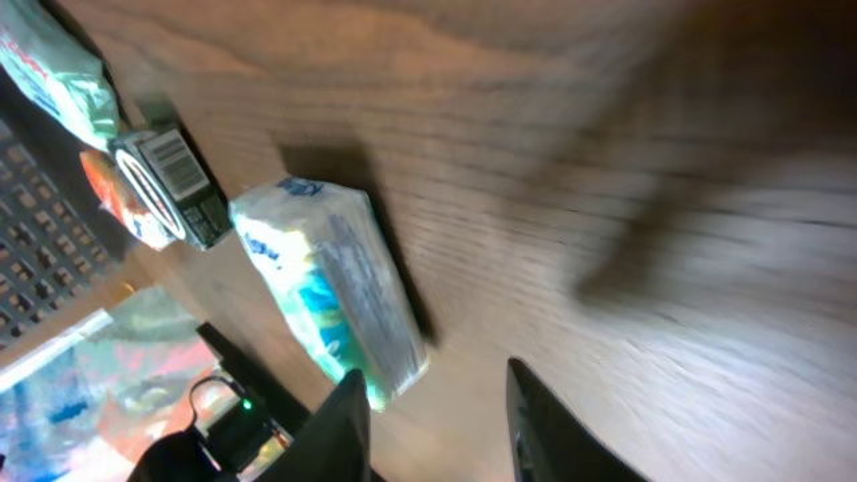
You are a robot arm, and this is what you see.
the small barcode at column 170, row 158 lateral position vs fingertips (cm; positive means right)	-12.4
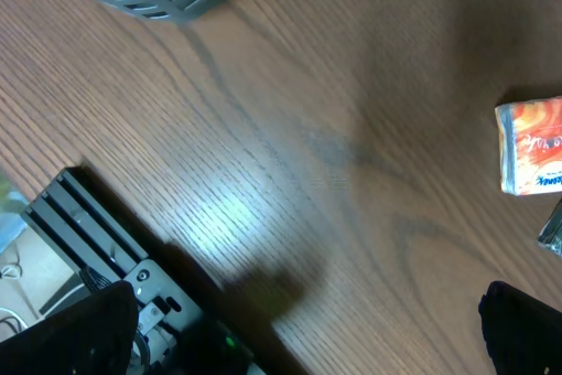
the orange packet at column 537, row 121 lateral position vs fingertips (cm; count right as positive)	17.7
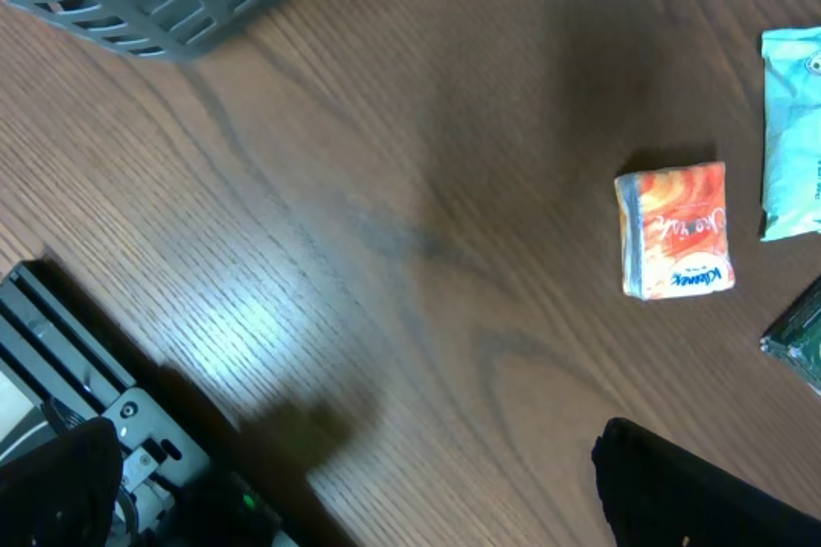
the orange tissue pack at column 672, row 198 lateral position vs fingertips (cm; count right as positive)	17.7
